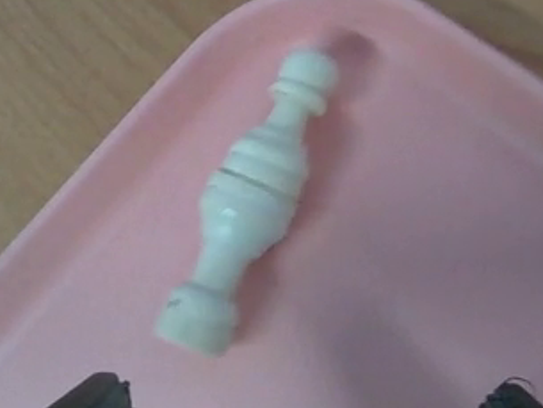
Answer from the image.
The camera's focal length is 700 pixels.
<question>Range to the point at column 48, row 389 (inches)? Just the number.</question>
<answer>5.7</answer>
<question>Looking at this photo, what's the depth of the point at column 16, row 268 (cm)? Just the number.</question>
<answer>14.6</answer>
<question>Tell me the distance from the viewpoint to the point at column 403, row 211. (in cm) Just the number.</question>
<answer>12.6</answer>
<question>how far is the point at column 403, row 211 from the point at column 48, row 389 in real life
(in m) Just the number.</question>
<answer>0.080</answer>
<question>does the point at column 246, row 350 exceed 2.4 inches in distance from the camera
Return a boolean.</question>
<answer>True</answer>
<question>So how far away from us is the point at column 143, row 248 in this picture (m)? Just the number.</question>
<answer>0.145</answer>
